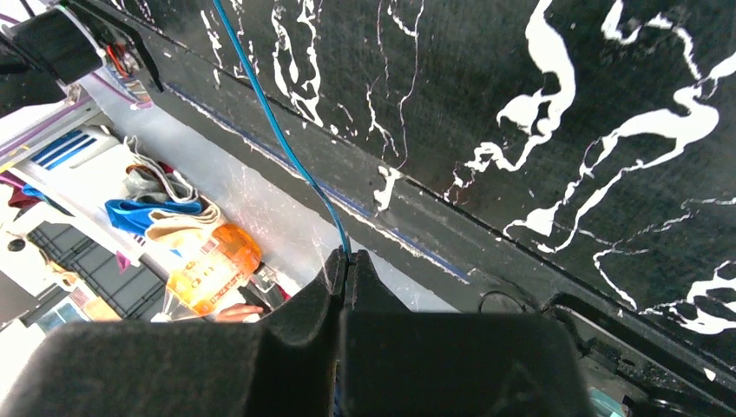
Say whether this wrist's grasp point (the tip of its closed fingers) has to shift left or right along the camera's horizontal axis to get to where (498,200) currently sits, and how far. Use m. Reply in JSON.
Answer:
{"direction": "right", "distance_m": 0.075}

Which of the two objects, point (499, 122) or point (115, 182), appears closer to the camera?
point (499, 122)

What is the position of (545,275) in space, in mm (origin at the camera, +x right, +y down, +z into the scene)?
(102, 37, 216)

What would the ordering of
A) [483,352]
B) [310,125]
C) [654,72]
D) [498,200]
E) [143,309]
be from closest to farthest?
[483,352]
[654,72]
[498,200]
[310,125]
[143,309]

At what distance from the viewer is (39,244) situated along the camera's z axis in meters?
2.359

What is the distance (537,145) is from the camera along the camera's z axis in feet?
0.514

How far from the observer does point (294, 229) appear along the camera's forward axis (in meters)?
0.454

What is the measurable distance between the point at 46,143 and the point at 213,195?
35.6 centimetres

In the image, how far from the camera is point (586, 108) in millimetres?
133

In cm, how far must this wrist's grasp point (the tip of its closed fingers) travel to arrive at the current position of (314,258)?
34.6

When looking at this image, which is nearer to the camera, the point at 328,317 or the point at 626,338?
the point at 328,317

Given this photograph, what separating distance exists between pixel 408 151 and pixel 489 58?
0.078m

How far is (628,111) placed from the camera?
125mm

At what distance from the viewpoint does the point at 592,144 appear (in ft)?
0.463

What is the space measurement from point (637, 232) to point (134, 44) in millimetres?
419

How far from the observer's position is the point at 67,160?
67.8 centimetres

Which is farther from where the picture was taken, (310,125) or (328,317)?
(310,125)

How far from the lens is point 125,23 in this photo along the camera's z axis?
34.4 centimetres

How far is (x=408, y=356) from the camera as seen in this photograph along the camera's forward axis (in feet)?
0.102

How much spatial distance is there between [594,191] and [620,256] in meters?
0.039

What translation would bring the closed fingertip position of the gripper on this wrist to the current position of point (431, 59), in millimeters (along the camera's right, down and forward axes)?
(35, -83, 11)

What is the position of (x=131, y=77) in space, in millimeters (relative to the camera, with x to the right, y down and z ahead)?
(-271, -154, 426)

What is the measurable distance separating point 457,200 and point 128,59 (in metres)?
0.378

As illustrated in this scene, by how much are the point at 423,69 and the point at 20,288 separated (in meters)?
1.138

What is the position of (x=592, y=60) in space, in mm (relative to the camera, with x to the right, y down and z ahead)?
(73, -49, 121)

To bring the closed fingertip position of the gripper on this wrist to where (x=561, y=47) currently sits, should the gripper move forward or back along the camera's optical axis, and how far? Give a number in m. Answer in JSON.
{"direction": "back", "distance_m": 0.025}

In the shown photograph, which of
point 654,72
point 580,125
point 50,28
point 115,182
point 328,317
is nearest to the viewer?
point 328,317
